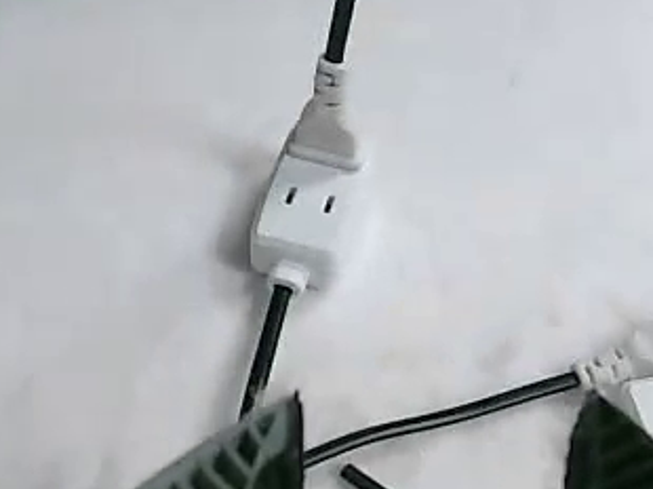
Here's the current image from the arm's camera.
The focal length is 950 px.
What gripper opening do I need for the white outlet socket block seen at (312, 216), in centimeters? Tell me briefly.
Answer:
Width-wise, the white outlet socket block seen at (312, 216) comes in at 3 cm.
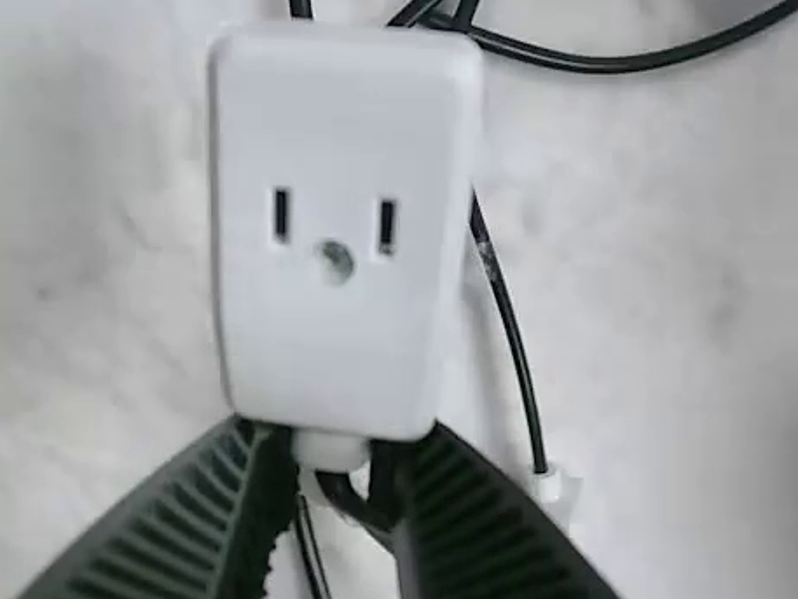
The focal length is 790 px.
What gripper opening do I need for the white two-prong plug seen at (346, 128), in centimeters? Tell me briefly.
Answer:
Width-wise, the white two-prong plug seen at (346, 128) comes in at 3 cm.
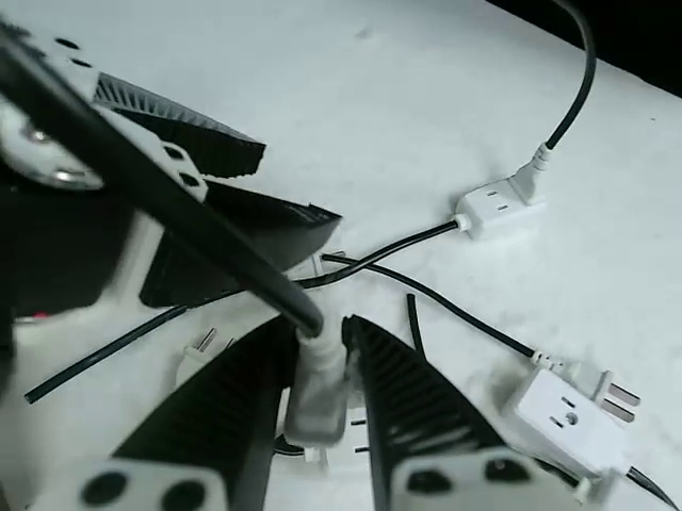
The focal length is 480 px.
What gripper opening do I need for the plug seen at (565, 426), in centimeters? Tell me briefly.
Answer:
Width-wise, the plug seen at (565, 426) comes in at 3 cm.
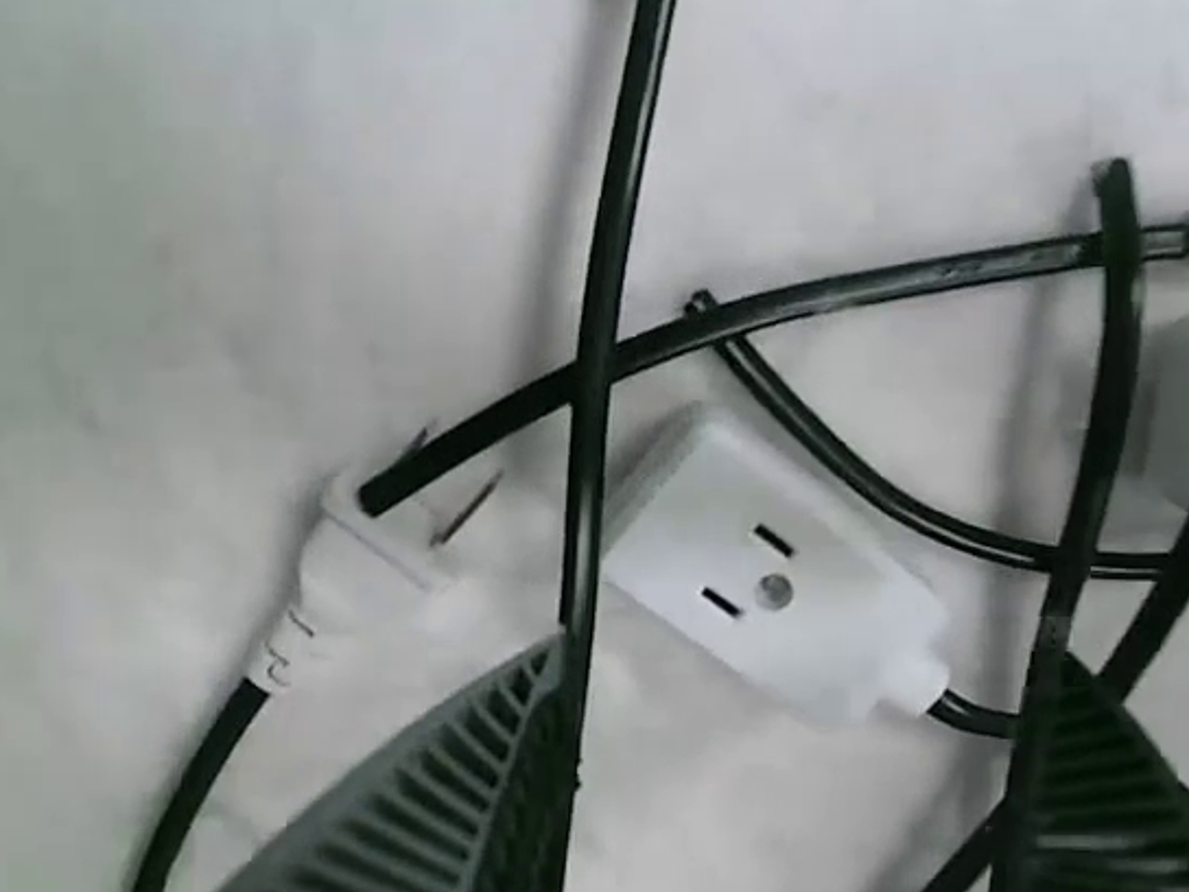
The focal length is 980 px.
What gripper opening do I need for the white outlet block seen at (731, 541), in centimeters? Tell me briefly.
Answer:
Width-wise, the white outlet block seen at (731, 541) comes in at 3 cm.
